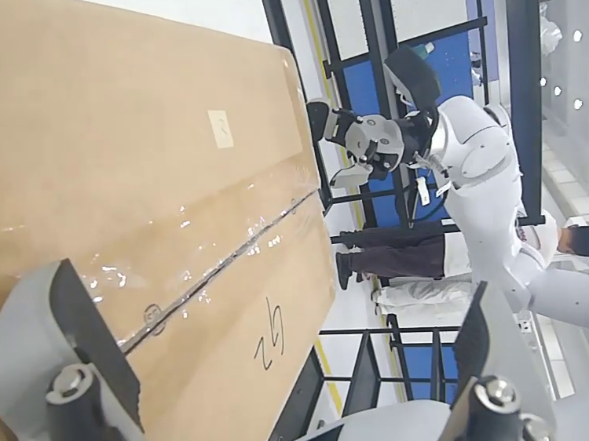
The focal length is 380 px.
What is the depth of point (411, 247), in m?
2.573
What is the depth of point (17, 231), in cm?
10.1
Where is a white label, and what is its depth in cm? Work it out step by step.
Pixel: (217, 117)
Edge pixels: (216, 111), (226, 148)
Apparent span = √((226 − 216)² + (148 − 111)²) = 38 px
True span ≈ 2.0 cm
Distance from the camera = focal length × true span ÷ apparent span = 380 × 2.0 ÷ 38 = 20.0 cm
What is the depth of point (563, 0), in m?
4.650
